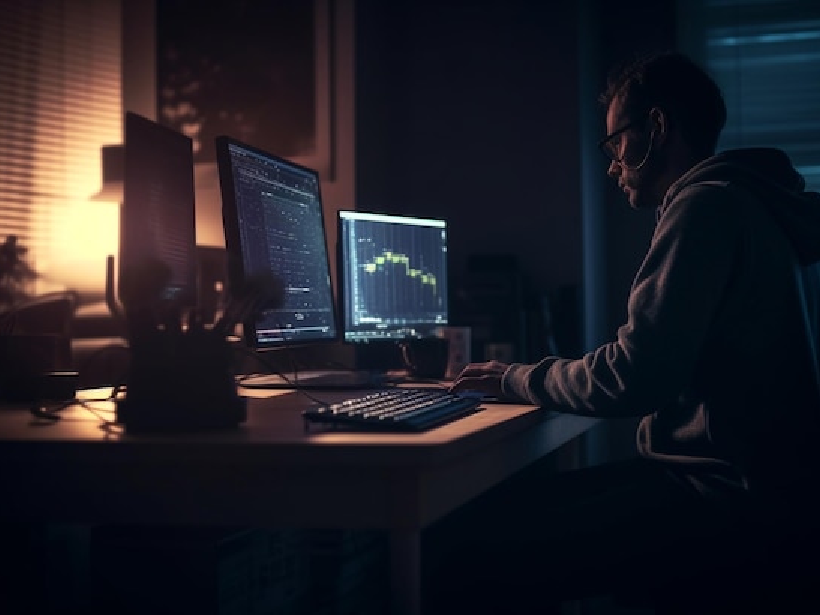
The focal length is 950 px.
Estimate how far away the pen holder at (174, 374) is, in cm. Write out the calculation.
Opposite edges: (117, 403), (246, 402)
Actual size ≈ 16.9 cm
Apparent size = √((246 − 117)² + (403 − 402)²) = 129 px
Depth = focal length × actual size / apparent size = 950 × 16.9 / 129 = 124.5 cm
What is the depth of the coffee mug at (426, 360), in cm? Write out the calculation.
Opposite edges: (401, 356), (448, 356)
Actual size ≈ 11.7 cm
Apparent size = 448 − 401 = 47 px
Depth = focal length × actual size / apparent size = 950 × 11.7 / 47 = 236.5 cm
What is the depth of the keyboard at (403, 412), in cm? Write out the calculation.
Opposite edges: (305, 410), (475, 409)
Actual size ≈ 24.2 cm
Apparent size = √((475 − 305)² + (410 − 409)²) = 170 px
Depth = focal length × actual size / apparent size = 950 × 24.2 / 170 = 135.2 cm
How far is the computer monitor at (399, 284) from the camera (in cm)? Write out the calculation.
Opposite edges: (395, 215), (395, 340)
Actual size ≈ 32.5 cm
Apparent size = 340 − 215 = 125 px
Depth = focal length × actual size / apparent size = 950 × 32.5 / 125 = 247.0 cm
